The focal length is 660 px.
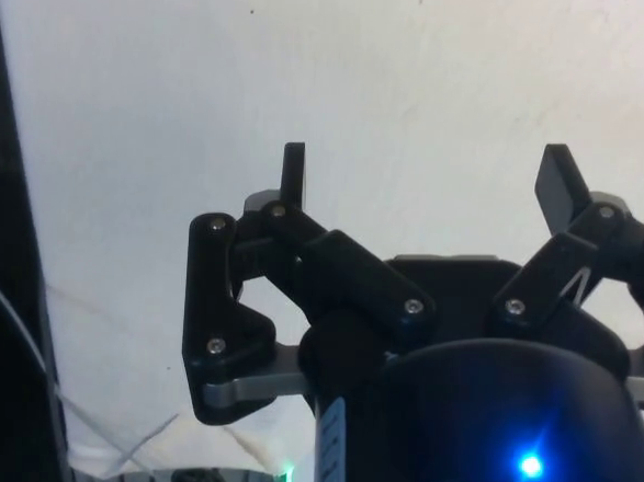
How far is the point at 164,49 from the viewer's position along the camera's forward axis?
19.42 inches

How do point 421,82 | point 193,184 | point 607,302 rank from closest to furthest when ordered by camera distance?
point 421,82, point 193,184, point 607,302

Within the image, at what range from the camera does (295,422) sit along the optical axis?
0.760 metres

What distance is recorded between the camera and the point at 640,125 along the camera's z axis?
512 millimetres

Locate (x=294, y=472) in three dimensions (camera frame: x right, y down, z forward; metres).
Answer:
(-0.032, 0.269, 0.769)

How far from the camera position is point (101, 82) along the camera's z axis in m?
0.512

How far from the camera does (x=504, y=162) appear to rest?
1.764ft

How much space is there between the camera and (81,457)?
828 mm

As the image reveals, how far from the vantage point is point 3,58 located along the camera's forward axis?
0.508 m

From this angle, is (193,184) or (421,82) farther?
(193,184)

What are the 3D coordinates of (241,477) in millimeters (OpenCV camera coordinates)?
(-102, 301, 845)

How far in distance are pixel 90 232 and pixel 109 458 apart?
1.171 feet

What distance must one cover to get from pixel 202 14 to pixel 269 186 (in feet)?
0.487

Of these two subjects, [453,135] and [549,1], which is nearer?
[549,1]

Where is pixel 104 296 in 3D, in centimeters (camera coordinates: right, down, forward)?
(-21.3, 5.4, 65.5)

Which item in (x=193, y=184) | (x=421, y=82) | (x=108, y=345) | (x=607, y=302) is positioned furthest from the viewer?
(x=108, y=345)

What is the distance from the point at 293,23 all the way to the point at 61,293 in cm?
35.9

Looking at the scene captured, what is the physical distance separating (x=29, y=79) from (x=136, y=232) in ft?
0.510

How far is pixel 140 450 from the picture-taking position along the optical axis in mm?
813

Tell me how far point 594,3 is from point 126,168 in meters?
0.374

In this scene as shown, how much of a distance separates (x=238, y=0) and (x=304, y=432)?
1.616 ft

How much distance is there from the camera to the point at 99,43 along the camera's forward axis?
493 millimetres
